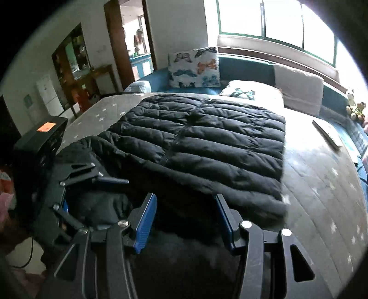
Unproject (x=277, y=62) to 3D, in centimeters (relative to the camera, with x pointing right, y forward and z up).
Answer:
(101.9, 102.9, 105.7)

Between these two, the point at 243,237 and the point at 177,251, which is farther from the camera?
the point at 177,251

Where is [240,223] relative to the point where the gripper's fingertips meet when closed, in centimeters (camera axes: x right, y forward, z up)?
(3.2, -5.8, -0.2)

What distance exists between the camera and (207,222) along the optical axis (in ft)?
0.573

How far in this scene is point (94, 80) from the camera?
193.6 cm

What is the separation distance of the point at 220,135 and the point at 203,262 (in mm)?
219

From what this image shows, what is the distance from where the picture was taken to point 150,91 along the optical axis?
1097mm

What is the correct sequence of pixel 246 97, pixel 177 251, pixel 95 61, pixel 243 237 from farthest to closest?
pixel 95 61, pixel 246 97, pixel 177 251, pixel 243 237

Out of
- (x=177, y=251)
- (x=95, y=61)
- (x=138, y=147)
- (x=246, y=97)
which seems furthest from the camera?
(x=95, y=61)

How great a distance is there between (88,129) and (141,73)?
2435 mm

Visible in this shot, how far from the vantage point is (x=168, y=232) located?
0.591ft

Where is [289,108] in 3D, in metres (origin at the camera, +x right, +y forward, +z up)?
(0.989, 0.989, 0.474)

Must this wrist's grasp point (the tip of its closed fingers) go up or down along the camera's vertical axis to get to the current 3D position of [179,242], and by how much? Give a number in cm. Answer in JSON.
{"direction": "down", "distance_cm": 7.9}

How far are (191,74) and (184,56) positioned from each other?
21.3 centimetres

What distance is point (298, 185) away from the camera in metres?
0.197

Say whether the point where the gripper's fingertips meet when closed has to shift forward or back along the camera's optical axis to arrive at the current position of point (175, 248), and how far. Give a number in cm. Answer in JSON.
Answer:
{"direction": "forward", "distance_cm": 3.2}

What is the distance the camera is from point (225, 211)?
0.291 ft

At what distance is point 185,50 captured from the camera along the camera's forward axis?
3.990 ft

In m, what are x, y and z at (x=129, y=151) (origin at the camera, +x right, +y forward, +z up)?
(-0.112, 0.266, 0.014)

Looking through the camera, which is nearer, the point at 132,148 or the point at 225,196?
the point at 225,196

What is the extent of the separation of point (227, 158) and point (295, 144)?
21.0cm

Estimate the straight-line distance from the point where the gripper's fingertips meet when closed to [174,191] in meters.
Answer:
0.072

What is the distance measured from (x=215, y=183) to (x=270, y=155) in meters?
0.115

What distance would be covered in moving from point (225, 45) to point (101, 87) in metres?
2.213

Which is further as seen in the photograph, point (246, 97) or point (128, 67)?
point (128, 67)

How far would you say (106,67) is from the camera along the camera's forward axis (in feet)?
5.331

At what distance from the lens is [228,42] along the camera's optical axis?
1.333 metres
